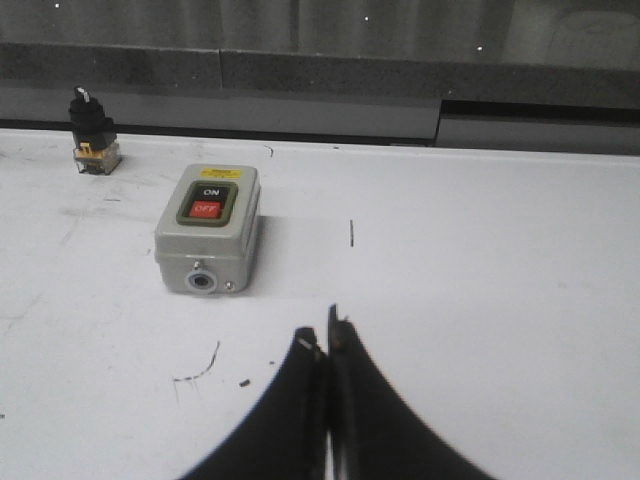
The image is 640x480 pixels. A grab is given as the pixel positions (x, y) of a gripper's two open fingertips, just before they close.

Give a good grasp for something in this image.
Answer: [[153, 231], [274, 229]]

